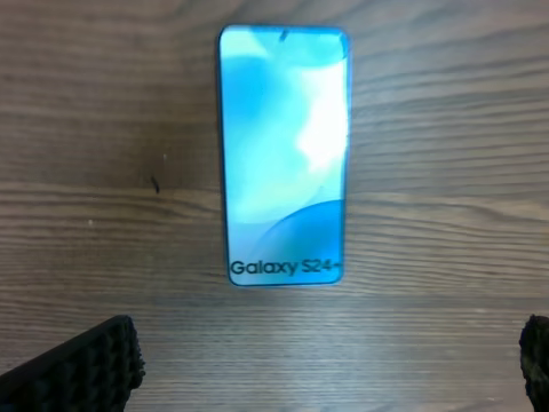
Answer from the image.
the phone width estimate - 8 centimeters.
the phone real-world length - 16 centimeters.
